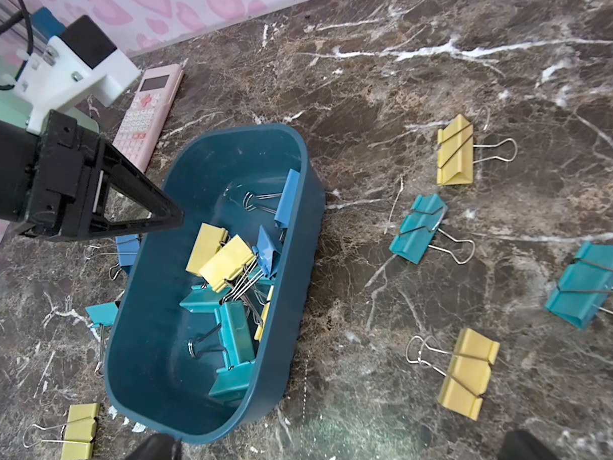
Input: If the gripper visits the blue clip at 594,273 and then comes home, is the homeward part of the trip rightward as seen from the wrist camera?
A) no B) yes
Output: A
Input: If a tool must reach the blue clip at 594,273 from the side not facing the teal clip at 419,229, is that left or right, from the camera's view?
A) left B) right
Output: B
Input: In a frame centered on the yellow clip at 212,235 with image x pointing right, is the x coordinate of the teal clip at 419,229 negative or positive?
A) positive B) negative
Output: A
